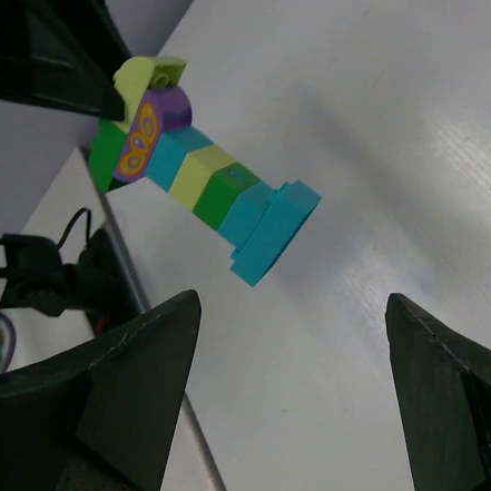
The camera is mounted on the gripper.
(1) Gripper shoves the square pale yellow brick at (200, 164) sideways, camera view: which way does it go, left or right?
A) left B) right
Solution: A
(2) Which side of centre, left or right, is the only one the purple brick at (166, 109) is absent from?
A) left B) right
Solution: B
